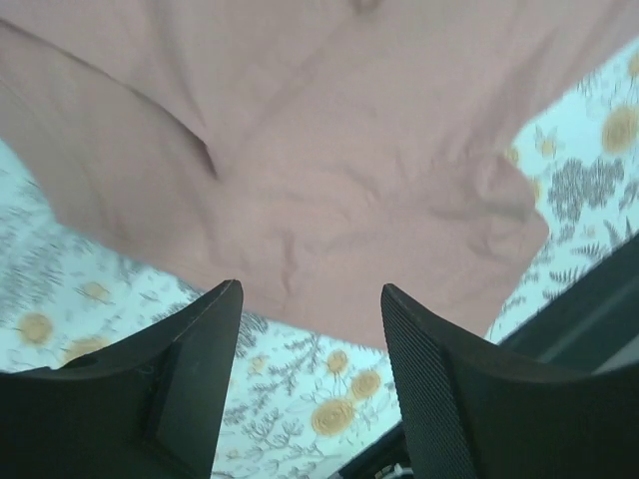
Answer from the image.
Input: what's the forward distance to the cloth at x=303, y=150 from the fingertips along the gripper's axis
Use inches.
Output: 5.5 inches
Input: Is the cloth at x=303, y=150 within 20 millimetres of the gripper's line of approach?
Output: Nope
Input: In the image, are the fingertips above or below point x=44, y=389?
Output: Above
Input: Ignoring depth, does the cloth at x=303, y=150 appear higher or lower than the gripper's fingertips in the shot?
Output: Higher
